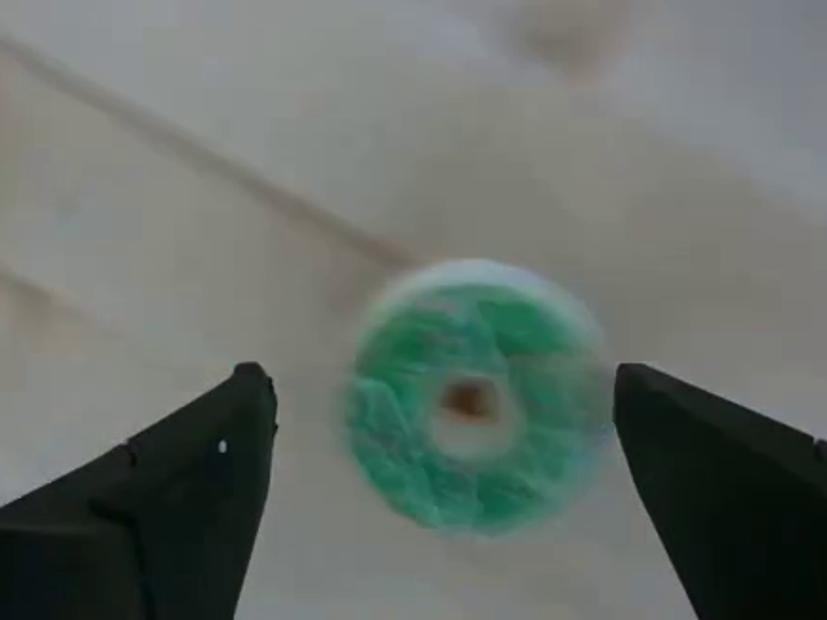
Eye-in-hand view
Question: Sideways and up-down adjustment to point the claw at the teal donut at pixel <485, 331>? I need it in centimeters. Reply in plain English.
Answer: Depth aside, aligning with the teal donut at pixel <485, 331> needs a move of 0.6 cm to the right and 1.1 cm up.

